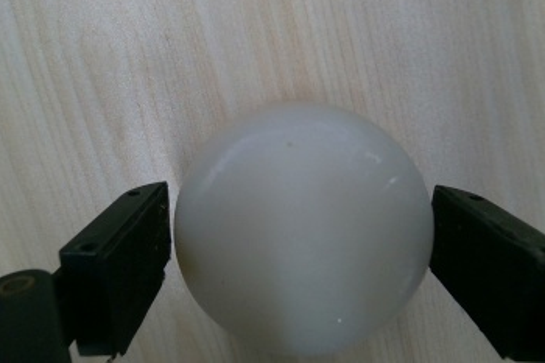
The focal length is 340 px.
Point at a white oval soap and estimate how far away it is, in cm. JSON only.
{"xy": [304, 209], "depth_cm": 7.9}
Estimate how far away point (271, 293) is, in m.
0.083
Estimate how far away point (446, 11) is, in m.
0.101
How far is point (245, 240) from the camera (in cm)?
8.1
